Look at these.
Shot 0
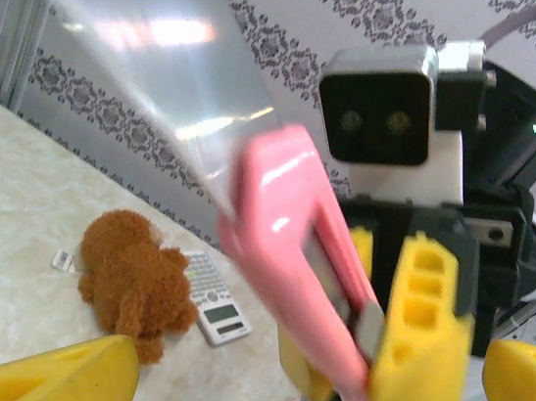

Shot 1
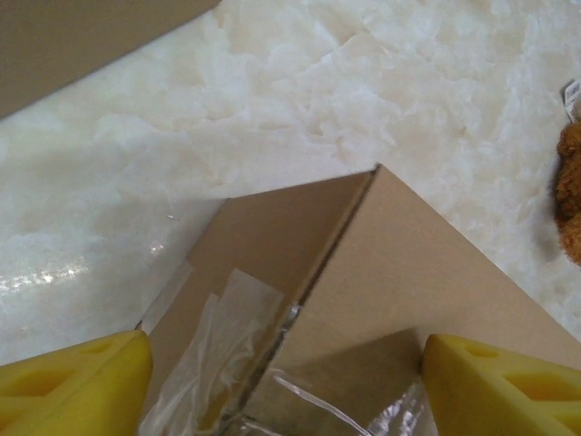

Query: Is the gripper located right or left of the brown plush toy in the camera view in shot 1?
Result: left
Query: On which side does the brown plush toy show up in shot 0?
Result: left
